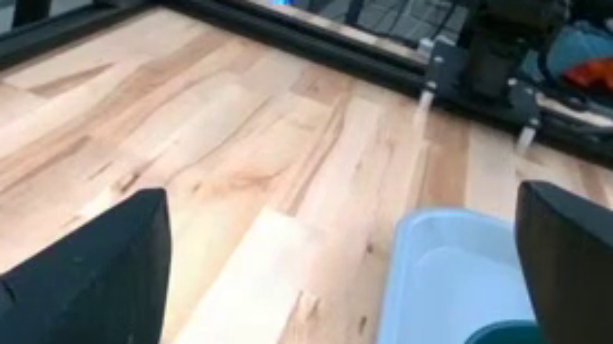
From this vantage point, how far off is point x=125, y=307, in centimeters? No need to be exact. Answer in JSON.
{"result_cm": 8}

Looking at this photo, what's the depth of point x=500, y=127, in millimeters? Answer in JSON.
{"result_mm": 776}

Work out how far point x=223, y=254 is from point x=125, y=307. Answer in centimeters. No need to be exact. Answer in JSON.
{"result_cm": 35}

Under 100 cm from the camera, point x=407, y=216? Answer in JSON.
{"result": true}

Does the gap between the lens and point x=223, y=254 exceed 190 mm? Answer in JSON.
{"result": true}

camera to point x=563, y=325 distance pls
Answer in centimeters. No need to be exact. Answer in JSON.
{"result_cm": 10}

